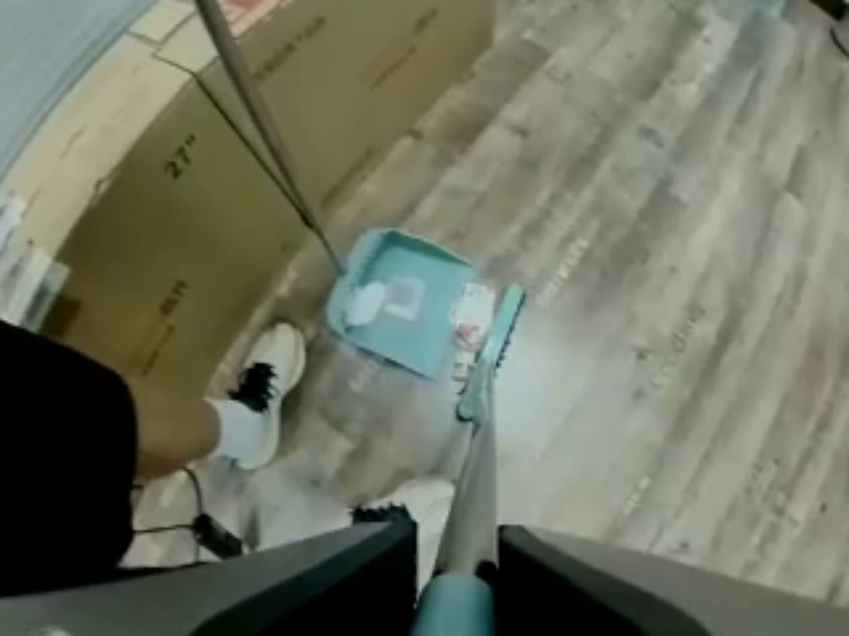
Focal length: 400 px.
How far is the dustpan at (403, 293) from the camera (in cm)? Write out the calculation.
Actual span ≈ 25.0 cm
Edge pixels: (376, 354), (427, 241)
Span in the image = √((427 − 376)² + (354 − 241)²) = 124 px
Distance from the camera = focal length × actual span ÷ span in the image = 400 × 25.0 ÷ 124 = 80.6 cm
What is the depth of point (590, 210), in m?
0.822
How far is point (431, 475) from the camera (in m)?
0.719
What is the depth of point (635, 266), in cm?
79.2
